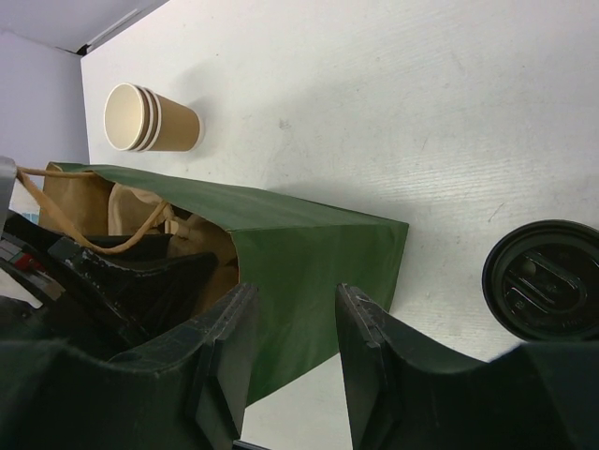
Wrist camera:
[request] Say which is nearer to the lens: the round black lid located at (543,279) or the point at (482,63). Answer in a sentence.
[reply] From the camera's viewpoint, the closer of the round black lid located at (543,279) and the point at (482,63) is the round black lid located at (543,279).
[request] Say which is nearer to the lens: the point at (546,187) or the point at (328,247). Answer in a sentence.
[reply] From the camera's viewpoint, the closer of the point at (546,187) and the point at (328,247) is the point at (328,247).
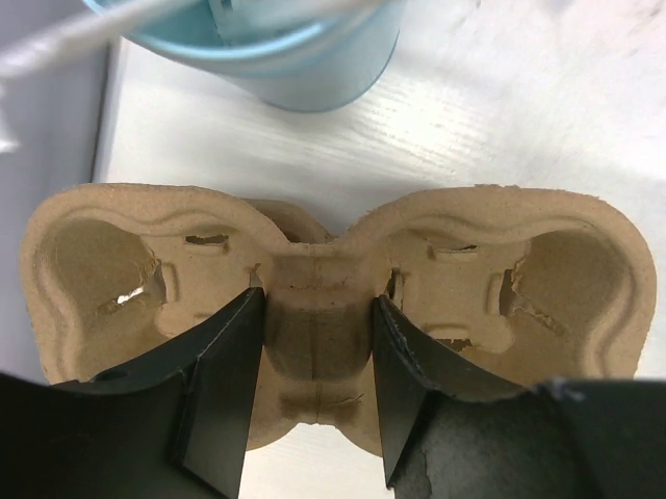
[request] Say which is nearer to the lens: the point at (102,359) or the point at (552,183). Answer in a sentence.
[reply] From the camera's viewpoint, the closer of the point at (102,359) and the point at (552,183) is the point at (102,359).
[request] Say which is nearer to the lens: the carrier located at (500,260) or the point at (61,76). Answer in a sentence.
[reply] From the camera's viewpoint, the closer of the carrier located at (500,260) and the point at (61,76) is the carrier located at (500,260).
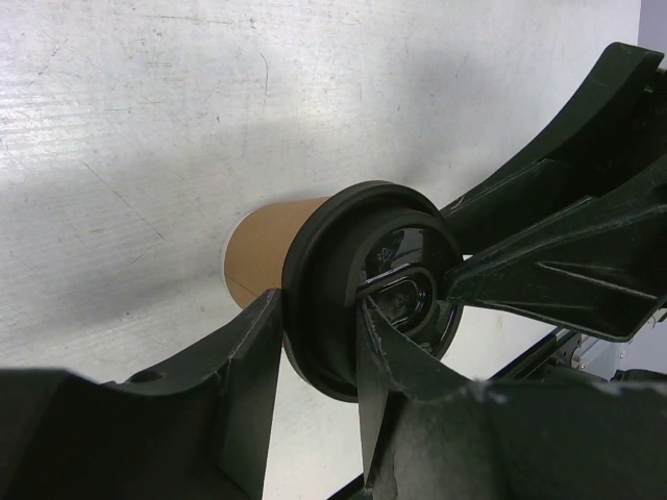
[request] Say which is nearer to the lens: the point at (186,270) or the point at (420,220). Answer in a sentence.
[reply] From the camera's viewpoint, the closer of the point at (186,270) and the point at (420,220) is the point at (420,220).
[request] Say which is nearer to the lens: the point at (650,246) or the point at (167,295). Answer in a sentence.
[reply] From the camera's viewpoint, the closer of the point at (650,246) and the point at (167,295) is the point at (650,246).
